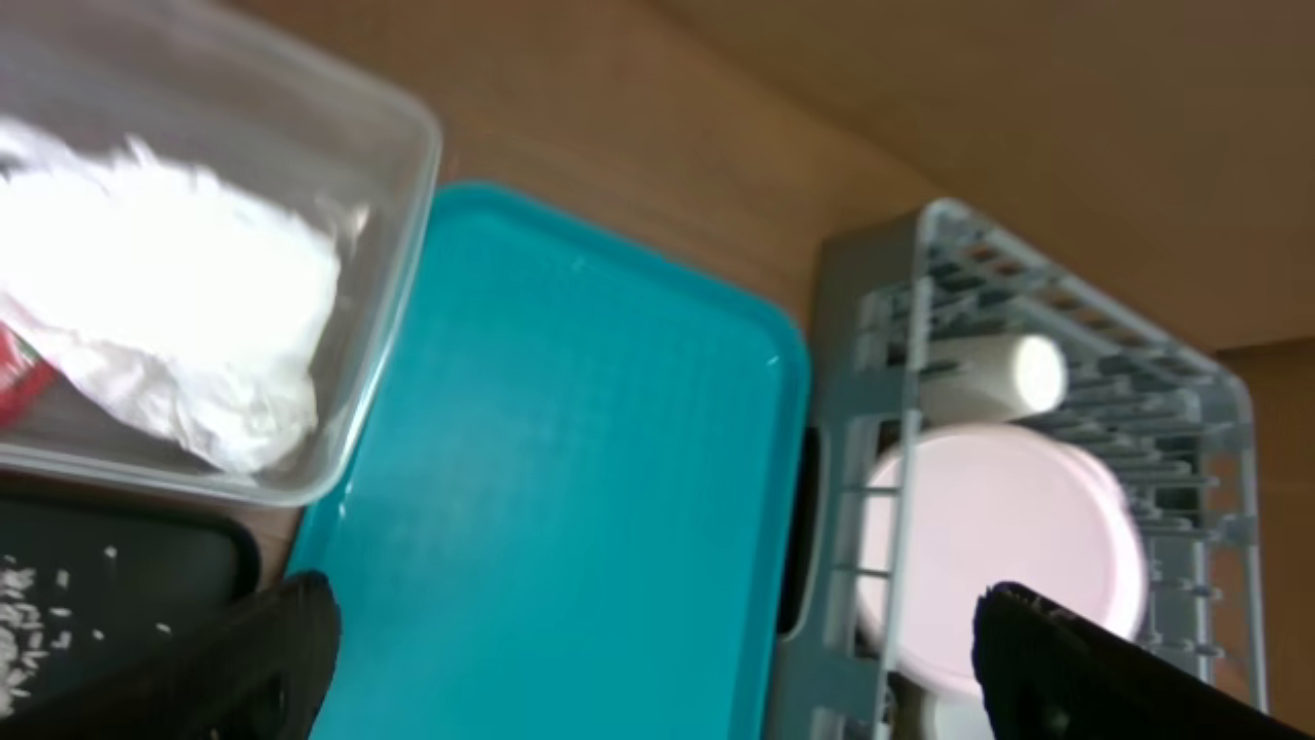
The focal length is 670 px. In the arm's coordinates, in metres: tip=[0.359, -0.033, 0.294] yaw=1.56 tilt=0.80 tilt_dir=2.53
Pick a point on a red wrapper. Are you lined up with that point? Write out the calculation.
Red wrapper: at (17, 385)
Where the gripper would land if it went straight down: (369, 518)
Offset right in the image ≈ -0.148 m
Offset up in the image ≈ 0.057 m
Image right, in the arm's axes = (cos(yaw), sin(yaw)) = (cos(1.56), sin(1.56)) = (0.011, 1.000)
Image up, in the arm's axes = (-sin(yaw), cos(yaw)) = (-1.000, 0.011)
Move = offset right × image right + offset up × image up = -0.148 × (0.011, 1.000) + 0.057 × (-1.000, 0.011) = (-0.059, -0.147) m
Target = tip + move = (0.359, -0.033) + (-0.059, -0.147) = (0.300, -0.180) m
Length of the move = √((-0.059)² + (-0.147)²) = 0.158 m
Lined up (within 0.02 m)? 0.158 ≥ 0.02, so no
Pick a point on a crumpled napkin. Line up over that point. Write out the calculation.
Crumpled napkin: at (185, 327)
Where the gripper would land if it went straight down: (369, 518)
Offset right in the image ≈ -0.089 m
Offset up in the image ≈ 0.087 m
Image right, in the arm's axes = (cos(yaw), sin(yaw)) = (cos(1.56), sin(1.56)) = (0.011, 1.000)
Image up, in the arm's axes = (-sin(yaw), cos(yaw)) = (-1.000, 0.011)
Move = offset right × image right + offset up × image up = -0.089 × (0.011, 1.000) + 0.087 × (-1.000, 0.011) = (-0.088, -0.088) m
Target = tip + move = (0.359, -0.033) + (-0.088, -0.088) = (0.271, -0.121) m
Length of the move = √((-0.088)² + (-0.088)²) = 0.124 m
Lined up to begin with (within 0.02 m)? 0.124 ≥ 0.02, so no
